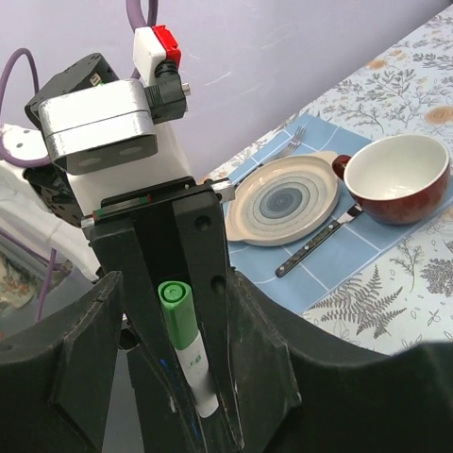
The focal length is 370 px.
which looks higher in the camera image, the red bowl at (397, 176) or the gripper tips The red bowl at (397, 176) is higher in the camera image.
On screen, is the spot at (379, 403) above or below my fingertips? In the frame, the spot at (379, 403) is below the fingertips.
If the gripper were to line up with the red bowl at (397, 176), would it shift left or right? right
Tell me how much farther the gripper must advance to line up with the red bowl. That'd be 28.3 cm.
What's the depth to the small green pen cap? The small green pen cap sits about 13.4 cm away.
